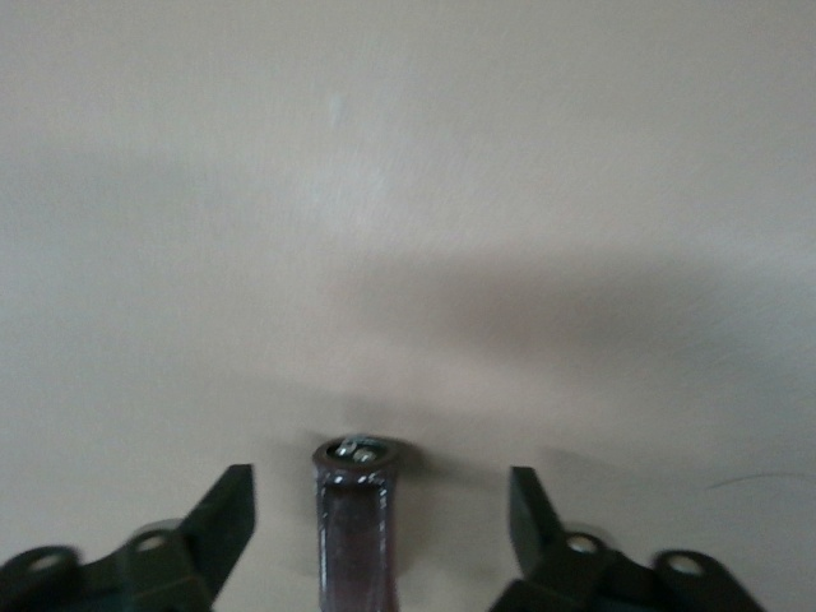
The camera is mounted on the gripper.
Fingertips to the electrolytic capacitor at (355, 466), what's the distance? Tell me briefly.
Measured from the fingertips, the electrolytic capacitor at (355, 466) is 1.5 cm away.

